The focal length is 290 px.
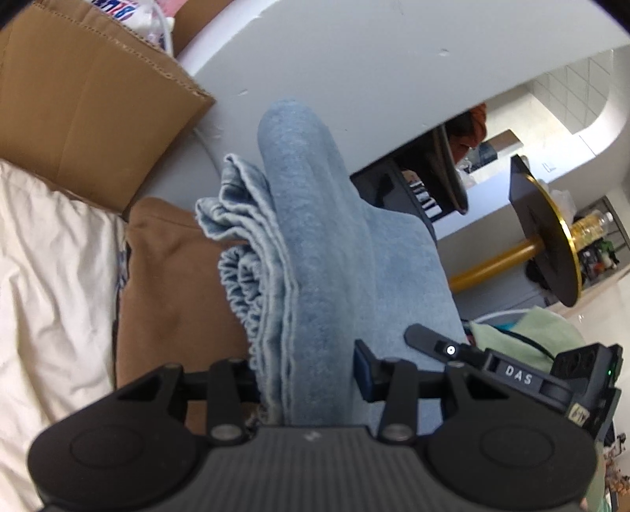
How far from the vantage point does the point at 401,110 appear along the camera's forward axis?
276 millimetres

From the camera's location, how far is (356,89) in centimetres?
24.6

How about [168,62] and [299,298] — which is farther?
[168,62]

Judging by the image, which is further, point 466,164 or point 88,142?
point 466,164

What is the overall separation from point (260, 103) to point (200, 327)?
20.9cm

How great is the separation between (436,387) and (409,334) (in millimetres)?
116

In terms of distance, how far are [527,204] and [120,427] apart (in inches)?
45.24

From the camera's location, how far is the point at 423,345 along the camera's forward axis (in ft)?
0.683

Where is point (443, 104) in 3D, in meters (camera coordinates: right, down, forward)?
(0.153, -0.201, 0.271)

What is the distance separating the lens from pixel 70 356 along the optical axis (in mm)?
186

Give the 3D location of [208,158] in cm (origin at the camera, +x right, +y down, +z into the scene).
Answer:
(-11.1, -12.7, 27.9)

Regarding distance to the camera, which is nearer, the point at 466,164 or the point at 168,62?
the point at 168,62

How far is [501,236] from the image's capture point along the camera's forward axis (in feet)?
4.154

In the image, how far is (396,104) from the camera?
267 millimetres

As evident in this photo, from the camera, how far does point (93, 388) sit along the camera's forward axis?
0.631 feet

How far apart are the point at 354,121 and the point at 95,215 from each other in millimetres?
299

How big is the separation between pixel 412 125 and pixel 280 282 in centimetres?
28.4

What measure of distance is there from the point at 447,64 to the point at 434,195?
45.4 centimetres

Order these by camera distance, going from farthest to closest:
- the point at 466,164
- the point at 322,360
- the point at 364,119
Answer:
the point at 466,164 → the point at 364,119 → the point at 322,360

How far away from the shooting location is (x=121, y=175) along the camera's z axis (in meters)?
0.240

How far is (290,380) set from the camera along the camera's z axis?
0.105 m

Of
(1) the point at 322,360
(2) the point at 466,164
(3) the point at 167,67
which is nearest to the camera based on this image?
(1) the point at 322,360

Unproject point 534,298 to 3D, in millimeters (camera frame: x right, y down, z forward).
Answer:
(1813, 174, 1878)
